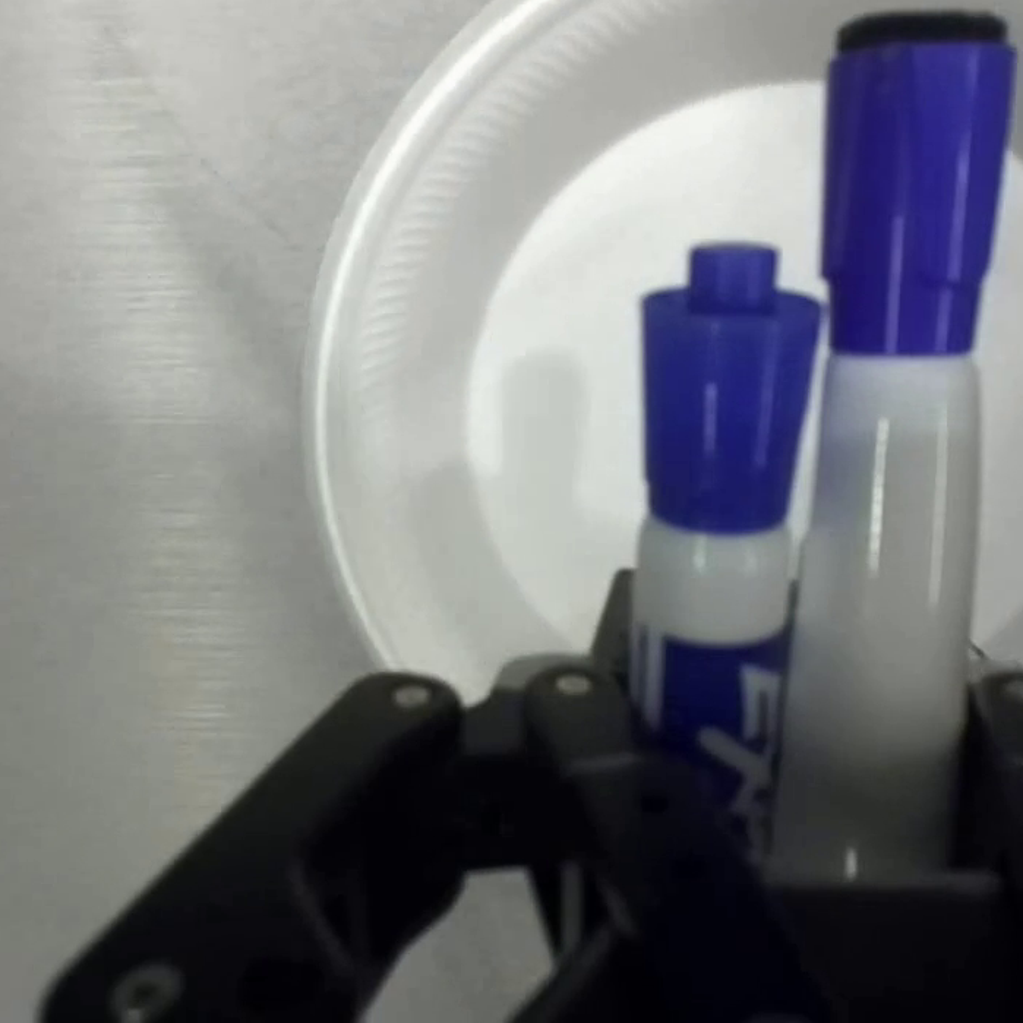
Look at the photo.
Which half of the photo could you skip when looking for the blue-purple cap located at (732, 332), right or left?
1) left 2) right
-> 1
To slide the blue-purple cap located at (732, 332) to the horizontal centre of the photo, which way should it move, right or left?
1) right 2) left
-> 2
